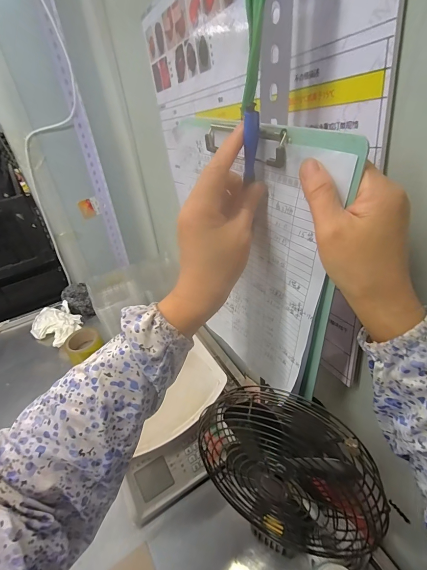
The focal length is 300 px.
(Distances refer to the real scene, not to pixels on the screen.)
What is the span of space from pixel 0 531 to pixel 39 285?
1.05 m

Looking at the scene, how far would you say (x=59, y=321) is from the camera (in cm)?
96.0

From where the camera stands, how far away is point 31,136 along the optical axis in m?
0.80

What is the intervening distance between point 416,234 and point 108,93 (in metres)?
0.89

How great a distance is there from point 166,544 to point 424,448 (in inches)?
19.77

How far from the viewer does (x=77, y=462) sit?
8.84 inches

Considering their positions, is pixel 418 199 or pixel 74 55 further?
pixel 74 55

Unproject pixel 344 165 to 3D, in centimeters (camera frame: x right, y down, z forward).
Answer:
(9.0, -8.2, 20.3)

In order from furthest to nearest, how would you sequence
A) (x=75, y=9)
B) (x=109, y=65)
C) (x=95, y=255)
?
(x=95, y=255), (x=109, y=65), (x=75, y=9)

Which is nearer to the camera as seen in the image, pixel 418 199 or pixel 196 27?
pixel 418 199

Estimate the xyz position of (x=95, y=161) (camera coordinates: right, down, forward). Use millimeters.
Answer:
(-348, -364, 873)

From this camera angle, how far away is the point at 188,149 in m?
0.33

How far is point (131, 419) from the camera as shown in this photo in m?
0.25

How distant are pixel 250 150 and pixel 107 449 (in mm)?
270

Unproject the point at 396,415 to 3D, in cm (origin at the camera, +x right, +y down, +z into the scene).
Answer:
(14.5, 10.3, 23.3)

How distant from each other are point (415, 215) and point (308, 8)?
0.657 feet

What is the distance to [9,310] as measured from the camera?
1096 millimetres

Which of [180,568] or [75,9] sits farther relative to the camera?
[75,9]

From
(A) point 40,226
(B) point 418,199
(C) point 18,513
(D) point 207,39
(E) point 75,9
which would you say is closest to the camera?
(C) point 18,513

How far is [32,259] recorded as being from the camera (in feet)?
3.18

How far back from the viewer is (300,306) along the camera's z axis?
0.928ft

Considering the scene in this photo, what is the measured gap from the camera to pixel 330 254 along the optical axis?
0.20 meters

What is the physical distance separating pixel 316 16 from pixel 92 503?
1.457 ft
